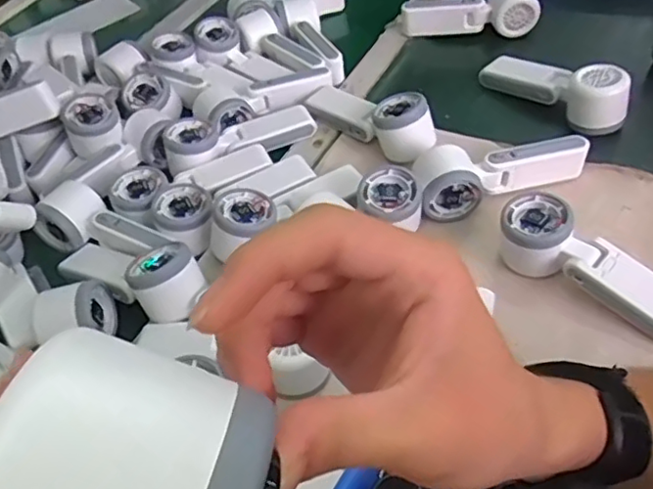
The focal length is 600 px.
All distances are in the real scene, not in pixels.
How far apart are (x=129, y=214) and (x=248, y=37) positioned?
1.057ft

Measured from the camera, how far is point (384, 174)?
22.07 inches

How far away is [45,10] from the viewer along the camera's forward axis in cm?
111.0

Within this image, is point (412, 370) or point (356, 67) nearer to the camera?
point (412, 370)

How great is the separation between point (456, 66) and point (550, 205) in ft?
1.083

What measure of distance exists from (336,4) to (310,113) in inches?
9.80

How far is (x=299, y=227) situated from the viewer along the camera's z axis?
16.9cm

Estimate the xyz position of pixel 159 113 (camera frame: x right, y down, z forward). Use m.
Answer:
(-0.191, -0.149, 0.689)

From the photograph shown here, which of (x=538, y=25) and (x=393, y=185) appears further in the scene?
(x=538, y=25)

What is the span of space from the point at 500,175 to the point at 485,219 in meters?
0.044

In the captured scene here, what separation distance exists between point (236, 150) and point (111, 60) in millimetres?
252

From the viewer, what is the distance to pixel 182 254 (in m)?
0.520

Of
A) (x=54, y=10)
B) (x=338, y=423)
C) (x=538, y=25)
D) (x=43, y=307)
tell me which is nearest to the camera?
(x=338, y=423)

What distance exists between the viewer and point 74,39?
813 mm

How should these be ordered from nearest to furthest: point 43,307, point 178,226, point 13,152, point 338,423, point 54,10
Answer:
1. point 338,423
2. point 43,307
3. point 178,226
4. point 13,152
5. point 54,10

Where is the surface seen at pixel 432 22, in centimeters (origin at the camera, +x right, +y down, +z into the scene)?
(13.4, -28.2, 76.5)

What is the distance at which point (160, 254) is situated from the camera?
52.8cm

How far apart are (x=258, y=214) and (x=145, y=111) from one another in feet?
0.765

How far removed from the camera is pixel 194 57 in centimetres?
77.8

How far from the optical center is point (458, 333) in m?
0.186

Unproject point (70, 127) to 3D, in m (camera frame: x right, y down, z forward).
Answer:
(-0.273, -0.125, 0.644)

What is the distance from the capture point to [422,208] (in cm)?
57.7

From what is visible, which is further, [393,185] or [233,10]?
[233,10]
